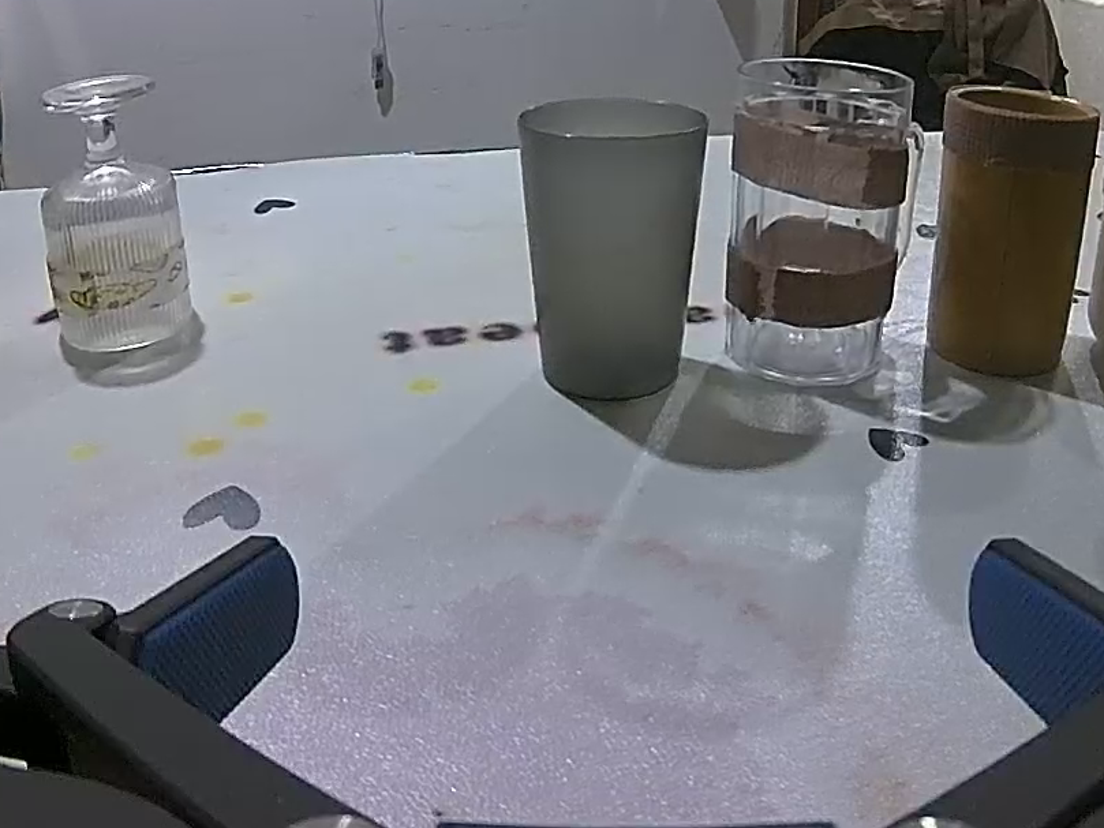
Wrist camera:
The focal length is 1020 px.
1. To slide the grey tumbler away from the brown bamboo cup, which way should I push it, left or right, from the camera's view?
Left
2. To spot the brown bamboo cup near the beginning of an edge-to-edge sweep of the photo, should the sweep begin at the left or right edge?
Right
